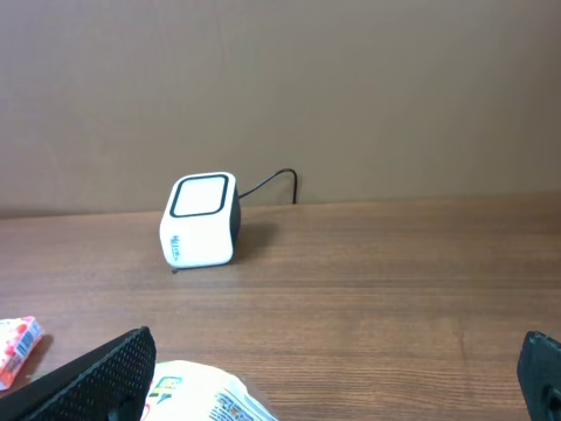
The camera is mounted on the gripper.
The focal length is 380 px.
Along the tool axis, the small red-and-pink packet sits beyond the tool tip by 20 cm.
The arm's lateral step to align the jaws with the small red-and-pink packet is 32 cm to the left.
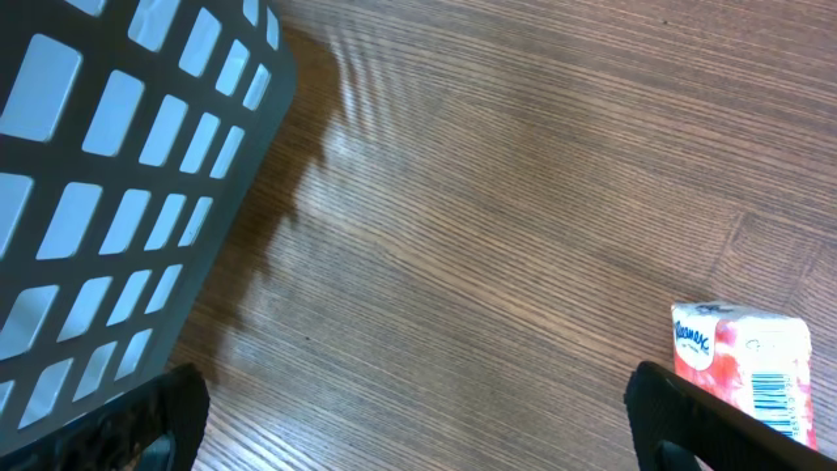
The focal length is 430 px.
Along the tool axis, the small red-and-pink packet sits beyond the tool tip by 6 cm.
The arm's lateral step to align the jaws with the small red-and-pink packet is 13 cm to the right.
